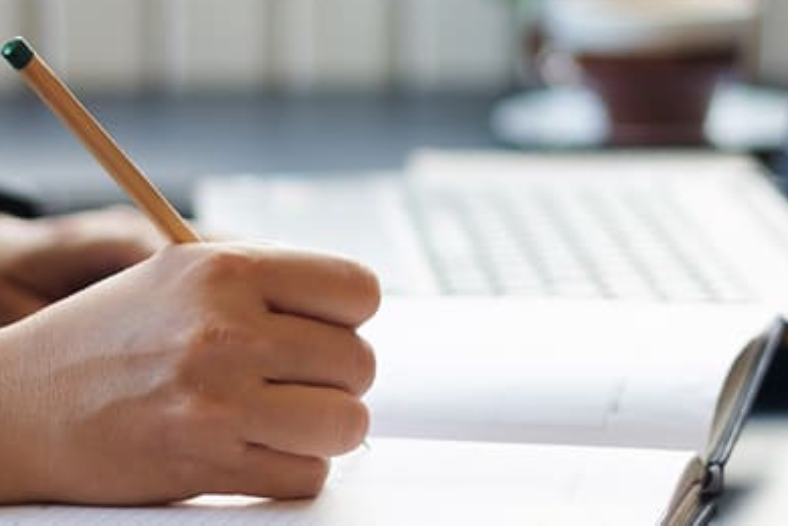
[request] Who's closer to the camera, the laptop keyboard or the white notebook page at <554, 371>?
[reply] The white notebook page.
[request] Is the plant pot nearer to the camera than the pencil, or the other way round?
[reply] The pencil.
